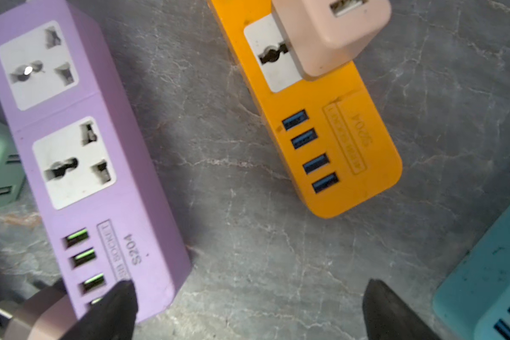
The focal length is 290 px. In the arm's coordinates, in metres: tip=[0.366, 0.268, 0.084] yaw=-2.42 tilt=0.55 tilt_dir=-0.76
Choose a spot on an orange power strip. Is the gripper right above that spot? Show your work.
Orange power strip: at (322, 117)
Where the gripper would land: (251, 237)
Gap right in the picture ≈ 0.035 m
Gap up in the picture ≈ 0.061 m
Picture right, in the arm's axes = (cos(yaw), sin(yaw)) = (cos(-2.42), sin(-2.42)) = (-0.751, -0.661)
Picture up, in the arm's axes = (-sin(yaw), cos(yaw)) = (0.661, -0.751)
Move = gap right · picture right + gap up · picture up = 0.035 · (-0.751, -0.661) + 0.061 · (0.661, -0.751) = (0.014, -0.069) m
Target = tip + move = (0.366, 0.268) + (0.014, -0.069) = (0.380, 0.199) m
Distance to move = √(0.014² + (-0.069)²) = 0.070 m
Lined up (within 0.02 m)? 0.070 ≥ 0.02, so no
